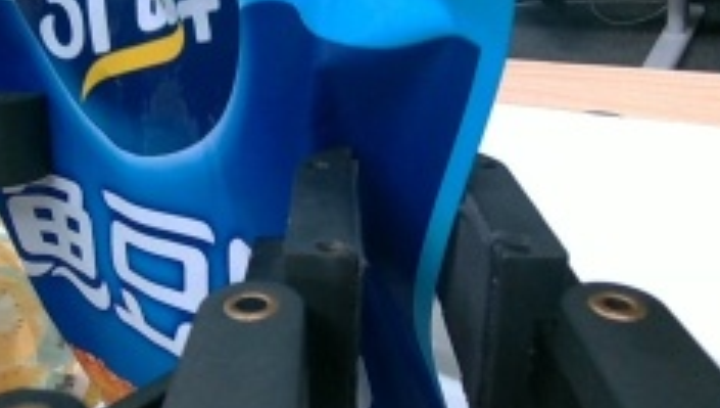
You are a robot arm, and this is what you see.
How far from the camera would you say pixel (494, 7) is, in cm? Answer: approx. 7.6 centimeters
From the camera, how far is pixel (525, 381), in cm? Answer: approx. 8.1 centimeters
What's the depth to pixel (53, 197), in cm? Answer: approx. 16.4 centimeters
Is the gap between the camera and pixel (500, 243) smaller than 10 centimeters? Answer: yes
